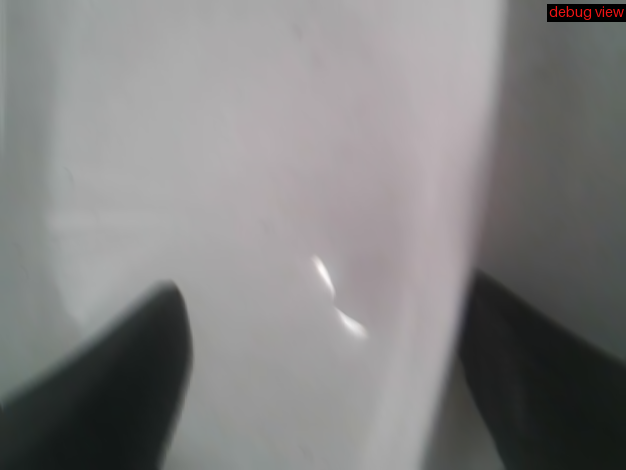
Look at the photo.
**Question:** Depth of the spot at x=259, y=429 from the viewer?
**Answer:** 6.1 inches

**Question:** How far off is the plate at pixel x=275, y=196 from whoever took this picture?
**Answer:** 6.2 inches

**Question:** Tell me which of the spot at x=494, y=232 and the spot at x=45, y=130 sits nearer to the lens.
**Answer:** the spot at x=494, y=232

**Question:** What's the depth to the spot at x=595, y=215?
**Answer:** 4.3 inches

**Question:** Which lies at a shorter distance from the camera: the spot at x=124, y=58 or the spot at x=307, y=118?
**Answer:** the spot at x=307, y=118

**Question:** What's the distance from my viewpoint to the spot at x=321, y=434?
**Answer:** 5.6 inches

